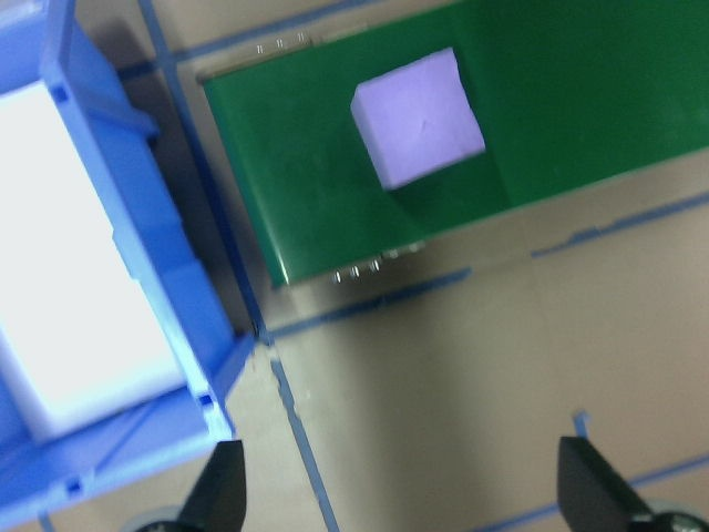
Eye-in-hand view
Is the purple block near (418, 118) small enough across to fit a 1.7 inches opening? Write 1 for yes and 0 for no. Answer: 0
